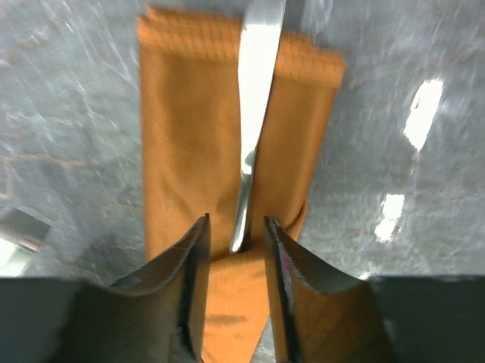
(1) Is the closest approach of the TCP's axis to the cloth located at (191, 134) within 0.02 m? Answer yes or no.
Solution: No.
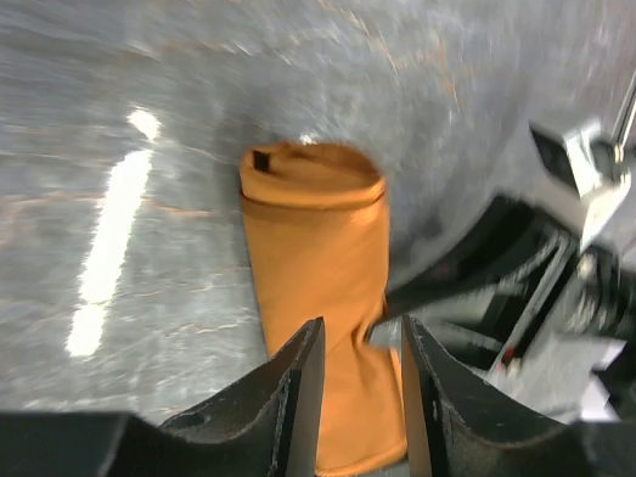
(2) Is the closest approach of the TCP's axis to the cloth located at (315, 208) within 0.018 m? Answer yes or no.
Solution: No.
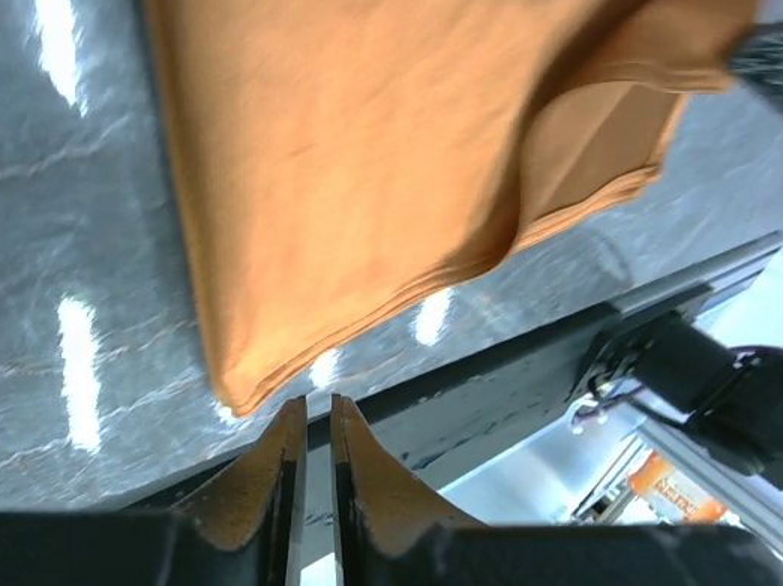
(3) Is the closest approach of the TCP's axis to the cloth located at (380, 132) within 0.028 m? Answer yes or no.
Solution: No.
